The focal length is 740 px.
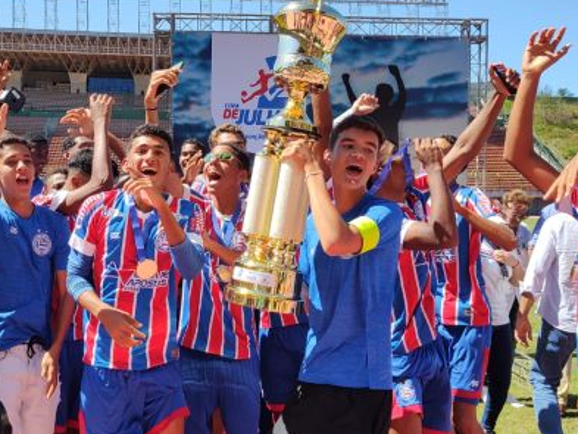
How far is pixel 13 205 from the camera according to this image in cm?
406

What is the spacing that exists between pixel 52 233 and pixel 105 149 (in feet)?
2.32

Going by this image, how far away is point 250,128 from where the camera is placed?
17232 mm

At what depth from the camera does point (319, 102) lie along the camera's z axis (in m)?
3.66

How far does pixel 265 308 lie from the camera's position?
277 cm

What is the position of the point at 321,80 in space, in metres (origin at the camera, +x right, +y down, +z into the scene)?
(0.13, -0.55, 2.97)

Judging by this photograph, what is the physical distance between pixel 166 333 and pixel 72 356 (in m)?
0.98

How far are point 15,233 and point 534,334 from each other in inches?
350

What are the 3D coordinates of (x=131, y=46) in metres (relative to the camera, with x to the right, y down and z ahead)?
(-10.59, -11.48, 49.51)

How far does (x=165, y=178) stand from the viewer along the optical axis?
394 cm

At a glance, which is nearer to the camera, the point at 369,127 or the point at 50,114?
the point at 369,127

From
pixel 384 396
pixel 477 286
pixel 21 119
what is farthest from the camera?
pixel 21 119

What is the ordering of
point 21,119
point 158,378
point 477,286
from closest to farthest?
point 158,378 → point 477,286 → point 21,119

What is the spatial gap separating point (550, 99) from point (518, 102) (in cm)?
6672

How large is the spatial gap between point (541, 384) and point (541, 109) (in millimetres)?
59838

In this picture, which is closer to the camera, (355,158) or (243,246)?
(355,158)

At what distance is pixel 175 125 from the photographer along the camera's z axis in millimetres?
18469

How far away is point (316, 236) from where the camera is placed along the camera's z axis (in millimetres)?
3215

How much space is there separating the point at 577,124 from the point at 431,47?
43634mm

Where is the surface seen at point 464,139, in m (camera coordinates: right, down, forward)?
(0.97, -0.43, 4.14)

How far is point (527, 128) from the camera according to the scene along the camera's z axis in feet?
10.8

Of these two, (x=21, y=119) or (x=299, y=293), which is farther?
(x=21, y=119)

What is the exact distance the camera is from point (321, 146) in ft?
12.2
